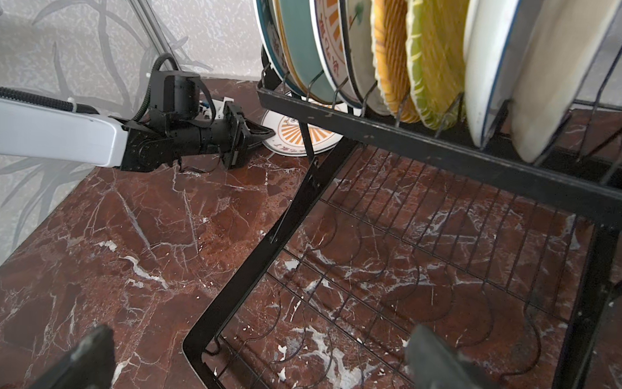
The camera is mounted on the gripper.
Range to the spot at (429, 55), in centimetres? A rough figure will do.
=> Approximately 17 cm.
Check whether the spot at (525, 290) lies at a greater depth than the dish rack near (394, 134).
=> Yes
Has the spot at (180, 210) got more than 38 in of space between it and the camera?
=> No
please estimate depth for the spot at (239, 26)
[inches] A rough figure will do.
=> About 25 in.
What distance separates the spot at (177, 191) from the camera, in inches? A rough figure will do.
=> That's 21 in.
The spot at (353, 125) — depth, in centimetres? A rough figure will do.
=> I'd say 20 cm.
